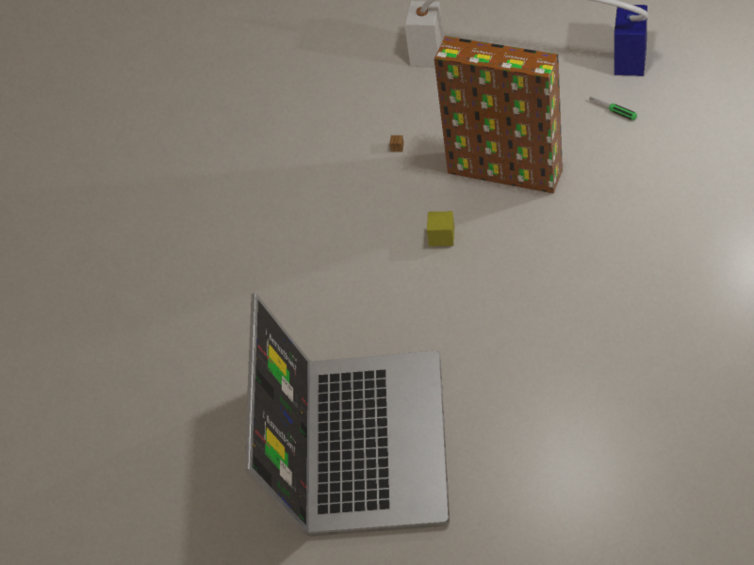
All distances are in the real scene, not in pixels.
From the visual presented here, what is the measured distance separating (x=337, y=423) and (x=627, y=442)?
0.457 meters

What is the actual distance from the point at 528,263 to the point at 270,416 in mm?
577

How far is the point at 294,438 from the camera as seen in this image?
2.454 metres

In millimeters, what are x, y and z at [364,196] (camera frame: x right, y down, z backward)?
(-23, -155, -2844)

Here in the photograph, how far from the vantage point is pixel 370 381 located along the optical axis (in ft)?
8.427

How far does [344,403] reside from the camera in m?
2.548

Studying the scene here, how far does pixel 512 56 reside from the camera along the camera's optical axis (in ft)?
8.588

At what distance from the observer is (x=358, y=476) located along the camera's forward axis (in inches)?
96.78

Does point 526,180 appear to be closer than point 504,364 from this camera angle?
No

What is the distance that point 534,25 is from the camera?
3074mm

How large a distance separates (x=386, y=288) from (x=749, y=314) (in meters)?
0.606

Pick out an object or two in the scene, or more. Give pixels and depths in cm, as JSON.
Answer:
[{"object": "box", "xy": [500, 113], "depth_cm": 268.2}, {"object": "cube", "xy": [396, 143], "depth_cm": 288.7}]

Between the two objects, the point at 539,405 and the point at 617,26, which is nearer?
the point at 539,405

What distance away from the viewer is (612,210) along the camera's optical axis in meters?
2.755

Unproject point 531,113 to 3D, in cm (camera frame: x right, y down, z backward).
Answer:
(25.9, -28.5, -265.6)

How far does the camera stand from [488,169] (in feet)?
9.203

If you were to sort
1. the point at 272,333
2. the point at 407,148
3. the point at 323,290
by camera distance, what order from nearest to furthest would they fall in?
the point at 272,333
the point at 323,290
the point at 407,148

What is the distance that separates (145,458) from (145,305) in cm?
31.7
